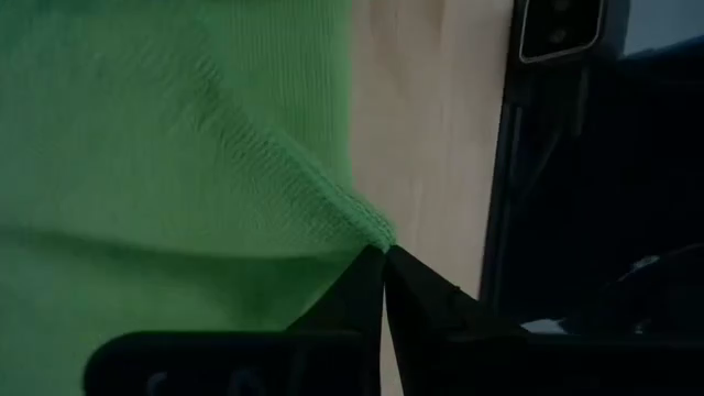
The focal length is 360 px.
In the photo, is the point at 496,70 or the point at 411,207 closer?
the point at 411,207

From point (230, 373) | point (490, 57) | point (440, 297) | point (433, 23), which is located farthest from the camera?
point (490, 57)

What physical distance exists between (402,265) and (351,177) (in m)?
0.102

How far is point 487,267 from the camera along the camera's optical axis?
0.796 ft

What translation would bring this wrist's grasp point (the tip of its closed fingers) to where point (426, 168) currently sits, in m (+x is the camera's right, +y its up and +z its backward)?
(0.032, 0.038, -0.101)

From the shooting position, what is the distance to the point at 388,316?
9.2cm

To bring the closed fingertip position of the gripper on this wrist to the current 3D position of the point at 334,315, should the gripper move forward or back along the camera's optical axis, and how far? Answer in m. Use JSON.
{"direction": "back", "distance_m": 0.047}

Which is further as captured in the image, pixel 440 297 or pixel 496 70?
pixel 496 70

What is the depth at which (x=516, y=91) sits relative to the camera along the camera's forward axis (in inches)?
9.34

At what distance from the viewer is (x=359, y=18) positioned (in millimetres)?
181

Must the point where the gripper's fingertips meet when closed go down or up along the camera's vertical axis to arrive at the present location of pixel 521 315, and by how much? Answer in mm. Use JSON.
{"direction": "down", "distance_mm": 62}

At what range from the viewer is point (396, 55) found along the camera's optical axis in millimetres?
194

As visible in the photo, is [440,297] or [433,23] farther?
[433,23]

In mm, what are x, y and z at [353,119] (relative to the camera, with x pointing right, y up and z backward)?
(-1, 42, -183)

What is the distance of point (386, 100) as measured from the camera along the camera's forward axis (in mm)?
193

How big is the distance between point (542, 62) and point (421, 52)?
7.8cm

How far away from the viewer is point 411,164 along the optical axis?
205 mm

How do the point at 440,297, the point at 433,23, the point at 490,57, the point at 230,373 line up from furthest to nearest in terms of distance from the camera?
1. the point at 490,57
2. the point at 433,23
3. the point at 440,297
4. the point at 230,373

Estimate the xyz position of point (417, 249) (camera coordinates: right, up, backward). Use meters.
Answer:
(0.037, -0.028, -0.211)

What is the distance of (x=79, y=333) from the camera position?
0.378 feet

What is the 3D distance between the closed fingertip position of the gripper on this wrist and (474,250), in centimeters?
14.6

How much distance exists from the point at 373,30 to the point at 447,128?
0.072 metres

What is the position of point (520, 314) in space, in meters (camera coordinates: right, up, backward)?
(0.118, -0.080, -0.253)

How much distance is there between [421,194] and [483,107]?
0.076 metres

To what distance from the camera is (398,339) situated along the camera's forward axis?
8.3 centimetres

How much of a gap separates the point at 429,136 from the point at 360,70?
58 mm
